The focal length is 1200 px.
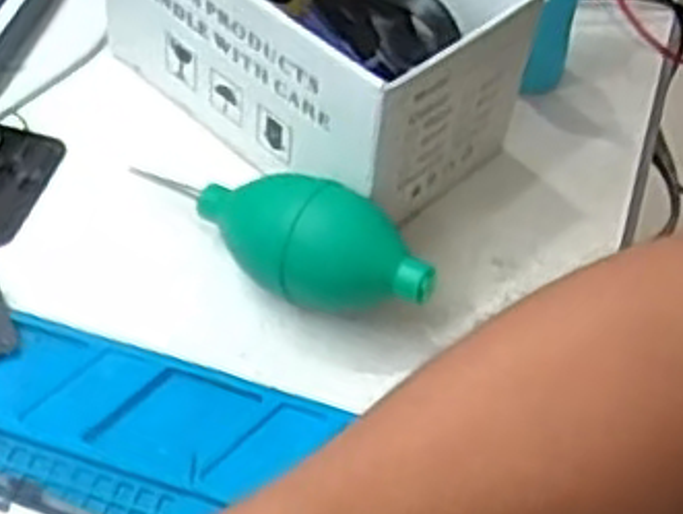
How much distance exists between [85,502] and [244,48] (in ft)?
0.618

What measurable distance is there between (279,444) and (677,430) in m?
0.164

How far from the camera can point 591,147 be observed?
56.0 cm

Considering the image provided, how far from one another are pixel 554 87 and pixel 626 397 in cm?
28.5

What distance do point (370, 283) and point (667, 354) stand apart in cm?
15.3

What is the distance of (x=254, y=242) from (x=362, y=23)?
0.346 ft

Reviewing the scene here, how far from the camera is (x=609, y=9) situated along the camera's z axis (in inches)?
24.30

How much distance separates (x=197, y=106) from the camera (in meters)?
0.546

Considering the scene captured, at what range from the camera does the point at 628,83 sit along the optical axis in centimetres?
58.5

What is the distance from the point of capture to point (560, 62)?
0.579 meters

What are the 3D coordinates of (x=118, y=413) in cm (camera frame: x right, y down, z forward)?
(-8.3, 5.7, 45.0)

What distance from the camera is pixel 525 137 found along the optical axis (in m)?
0.556

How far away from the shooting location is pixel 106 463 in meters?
0.438

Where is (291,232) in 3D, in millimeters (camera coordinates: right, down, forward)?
(-19, -10, 467)

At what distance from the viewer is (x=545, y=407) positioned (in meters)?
0.323

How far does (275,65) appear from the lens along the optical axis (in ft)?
1.570

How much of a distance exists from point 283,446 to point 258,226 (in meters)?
0.089

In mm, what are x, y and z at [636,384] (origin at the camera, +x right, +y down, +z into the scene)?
(78, 34, 326)
